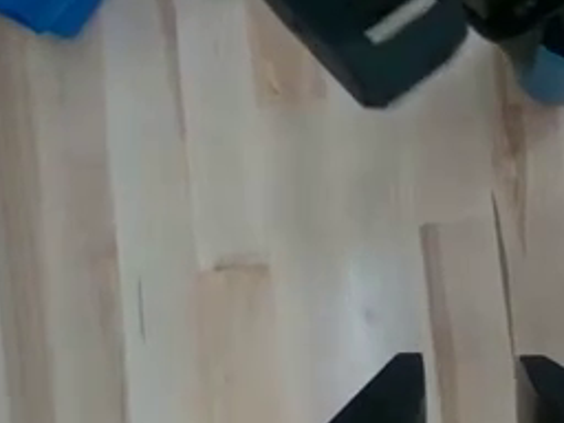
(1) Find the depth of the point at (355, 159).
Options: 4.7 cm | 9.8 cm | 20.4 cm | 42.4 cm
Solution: 42.4 cm
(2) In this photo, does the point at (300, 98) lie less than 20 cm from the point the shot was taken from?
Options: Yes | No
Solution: No
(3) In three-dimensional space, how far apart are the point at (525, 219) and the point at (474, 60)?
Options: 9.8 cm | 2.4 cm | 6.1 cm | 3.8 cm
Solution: 9.8 cm
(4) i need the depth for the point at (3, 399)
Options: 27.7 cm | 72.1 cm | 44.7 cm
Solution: 44.7 cm
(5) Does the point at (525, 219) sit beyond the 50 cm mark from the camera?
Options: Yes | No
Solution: No
